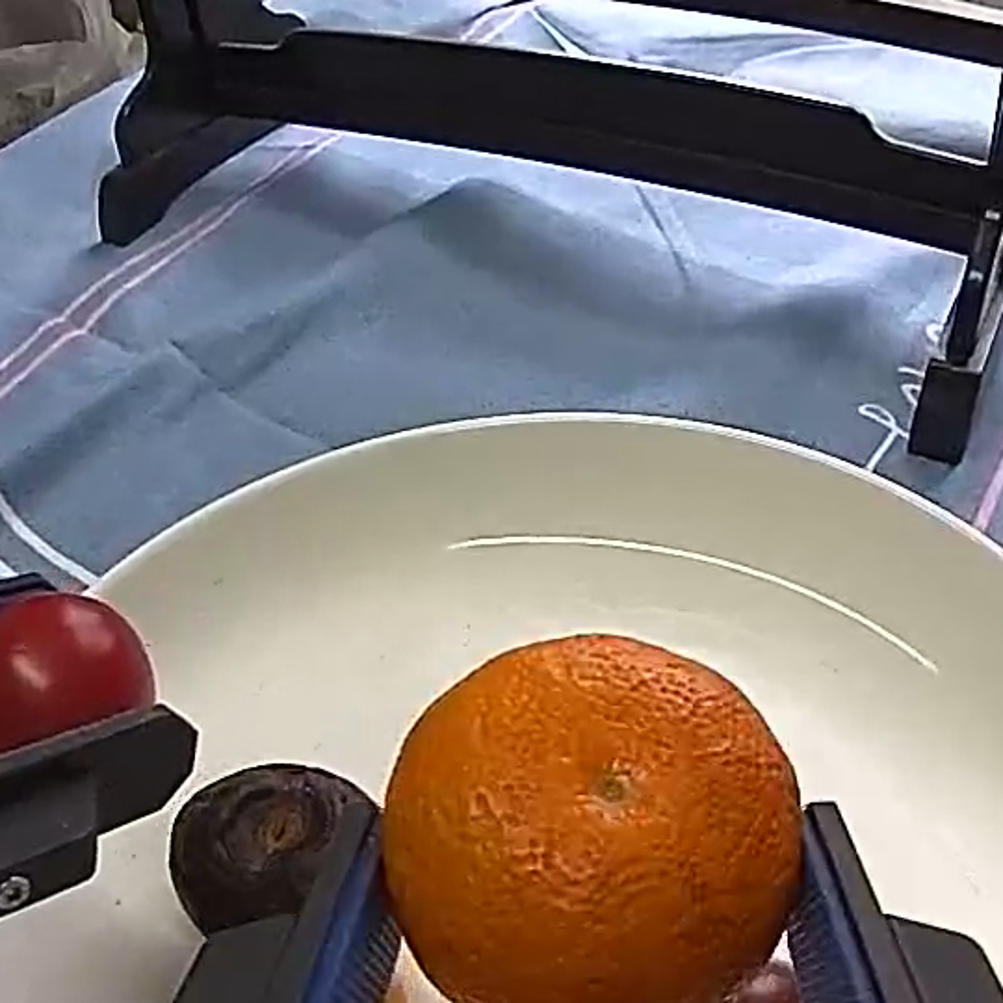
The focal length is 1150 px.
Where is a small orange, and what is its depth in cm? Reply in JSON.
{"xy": [593, 851], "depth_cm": 10.2}
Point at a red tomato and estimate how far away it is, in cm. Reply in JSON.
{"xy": [47, 667], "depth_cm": 14.9}
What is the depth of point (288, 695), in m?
0.256
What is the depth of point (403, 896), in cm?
10.9
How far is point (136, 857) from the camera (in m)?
0.226
